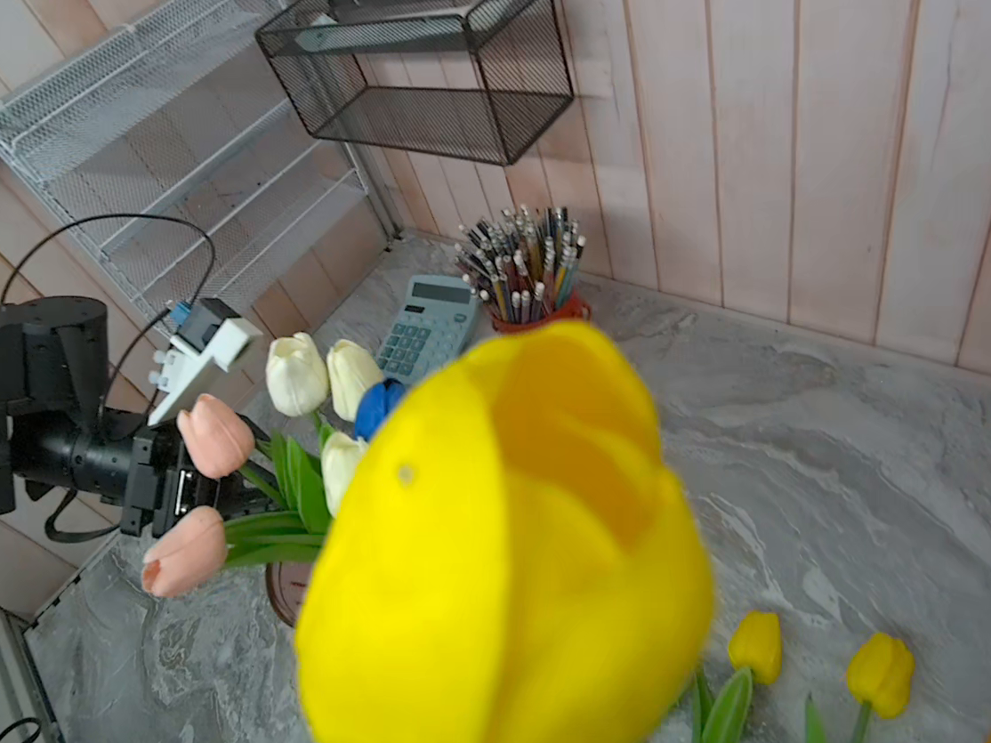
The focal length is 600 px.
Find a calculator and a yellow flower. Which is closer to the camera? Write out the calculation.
Calculator: at (440, 304), depth ≈ 81.5 cm
Yellow flower: at (880, 671), depth ≈ 38.9 cm
Compare the depths: 38.9 < 81.5
Closer to the camera: yellow flower
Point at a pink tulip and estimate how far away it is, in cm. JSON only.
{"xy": [186, 556], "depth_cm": 32.3}
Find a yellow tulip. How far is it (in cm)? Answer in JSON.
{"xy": [755, 645], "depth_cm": 42.4}
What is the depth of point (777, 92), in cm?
49.9
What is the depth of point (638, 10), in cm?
53.3
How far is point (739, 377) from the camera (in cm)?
60.4
